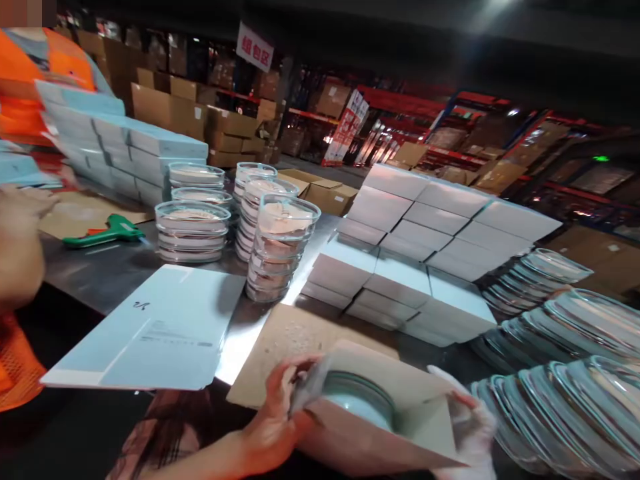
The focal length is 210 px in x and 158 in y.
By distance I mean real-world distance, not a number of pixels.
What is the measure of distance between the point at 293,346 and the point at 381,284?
0.864 feet

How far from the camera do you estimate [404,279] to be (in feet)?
1.636

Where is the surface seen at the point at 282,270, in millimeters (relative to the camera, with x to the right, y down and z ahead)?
(-89, 97, 500)

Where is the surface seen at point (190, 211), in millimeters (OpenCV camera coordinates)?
(-338, -97, 539)

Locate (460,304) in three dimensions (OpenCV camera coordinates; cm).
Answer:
(30.9, 18.8, 47.7)

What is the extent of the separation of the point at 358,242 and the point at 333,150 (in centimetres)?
818.5

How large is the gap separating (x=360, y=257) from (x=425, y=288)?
17.0cm

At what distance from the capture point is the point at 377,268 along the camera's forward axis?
1.675 ft

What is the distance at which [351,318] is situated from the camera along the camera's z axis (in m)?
0.601

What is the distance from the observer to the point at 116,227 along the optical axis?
60.2 centimetres

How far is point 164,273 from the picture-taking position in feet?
1.584

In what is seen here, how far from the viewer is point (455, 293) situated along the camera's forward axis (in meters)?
0.512

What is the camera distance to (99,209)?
2.184ft

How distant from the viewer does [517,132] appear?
576.9cm

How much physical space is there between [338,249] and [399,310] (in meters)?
0.247

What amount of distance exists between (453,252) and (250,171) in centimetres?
66.0

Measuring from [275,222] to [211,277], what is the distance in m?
0.271

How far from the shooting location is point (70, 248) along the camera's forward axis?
1.677ft
